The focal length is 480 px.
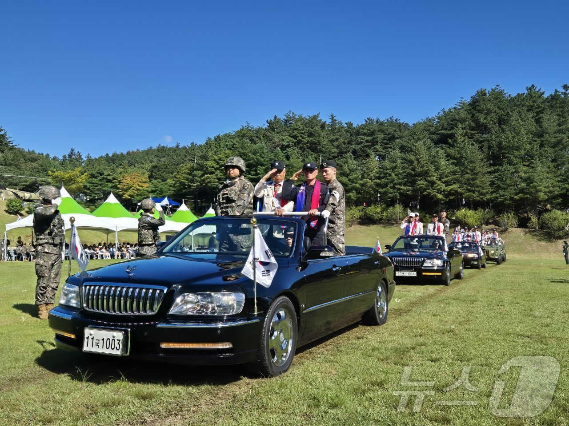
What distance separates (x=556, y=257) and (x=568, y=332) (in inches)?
1671

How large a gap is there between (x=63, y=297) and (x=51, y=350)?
4.12 ft

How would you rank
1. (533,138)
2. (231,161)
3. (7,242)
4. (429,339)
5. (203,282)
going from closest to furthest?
(203,282), (429,339), (231,161), (7,242), (533,138)

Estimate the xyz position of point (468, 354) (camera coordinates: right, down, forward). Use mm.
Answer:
(1960, 1514, 5082)

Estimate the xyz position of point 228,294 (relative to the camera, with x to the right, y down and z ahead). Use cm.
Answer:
(-47, 69, 402)

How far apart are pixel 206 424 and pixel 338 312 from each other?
2810mm

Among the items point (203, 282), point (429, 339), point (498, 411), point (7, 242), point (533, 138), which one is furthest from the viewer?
point (533, 138)

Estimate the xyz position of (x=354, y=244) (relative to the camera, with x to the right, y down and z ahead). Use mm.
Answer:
(7202, 3244, 49344)

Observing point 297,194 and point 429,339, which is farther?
point 297,194

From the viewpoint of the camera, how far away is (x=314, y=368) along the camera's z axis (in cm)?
464

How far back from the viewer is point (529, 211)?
197 feet

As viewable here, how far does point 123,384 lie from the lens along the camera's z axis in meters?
4.11

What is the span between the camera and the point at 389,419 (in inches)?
129

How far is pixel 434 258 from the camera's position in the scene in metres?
13.5

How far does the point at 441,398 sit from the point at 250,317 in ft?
5.41

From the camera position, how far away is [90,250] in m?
31.6

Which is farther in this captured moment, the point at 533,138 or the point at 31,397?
the point at 533,138

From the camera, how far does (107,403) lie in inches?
144

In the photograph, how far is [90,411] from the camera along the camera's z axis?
11.5 ft

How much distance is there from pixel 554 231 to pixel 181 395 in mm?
54131

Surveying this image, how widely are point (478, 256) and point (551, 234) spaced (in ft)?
115

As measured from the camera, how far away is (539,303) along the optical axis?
9117mm

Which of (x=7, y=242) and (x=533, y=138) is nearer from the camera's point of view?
(x=7, y=242)
